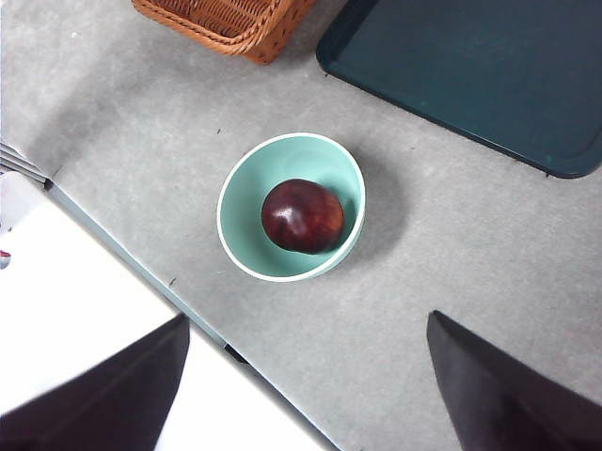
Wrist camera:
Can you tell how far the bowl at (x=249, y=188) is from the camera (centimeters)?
About 35.7 cm.
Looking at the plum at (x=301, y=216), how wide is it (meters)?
About 0.065 m.
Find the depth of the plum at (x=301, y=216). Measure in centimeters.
About 31.3 cm.
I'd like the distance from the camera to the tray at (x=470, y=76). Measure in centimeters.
About 35.9 cm.
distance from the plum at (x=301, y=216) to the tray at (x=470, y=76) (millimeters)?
About 191 mm.
